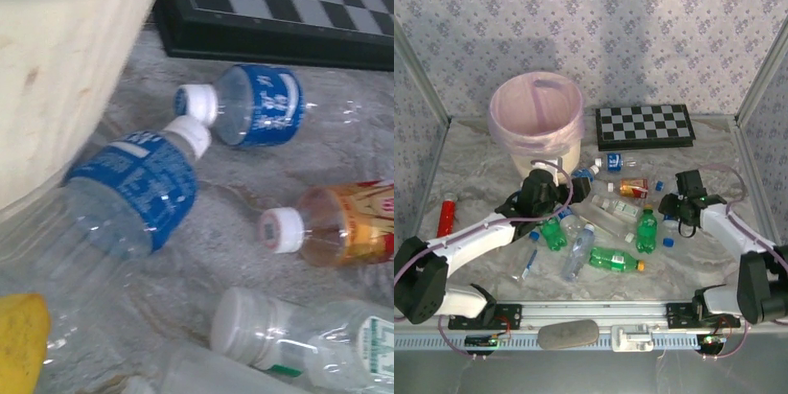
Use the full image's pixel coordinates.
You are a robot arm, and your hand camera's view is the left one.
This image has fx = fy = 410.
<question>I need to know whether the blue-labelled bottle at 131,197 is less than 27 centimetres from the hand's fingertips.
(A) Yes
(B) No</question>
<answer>(A) Yes</answer>
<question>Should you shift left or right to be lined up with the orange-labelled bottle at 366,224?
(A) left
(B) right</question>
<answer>(B) right</answer>
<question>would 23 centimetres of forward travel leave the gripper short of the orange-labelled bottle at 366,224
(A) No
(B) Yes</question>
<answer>(A) No</answer>
